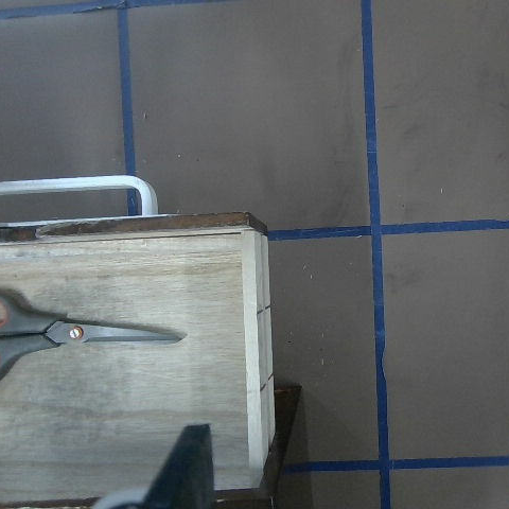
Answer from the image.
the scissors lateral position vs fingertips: 24.8 cm left
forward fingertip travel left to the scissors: 21.2 cm
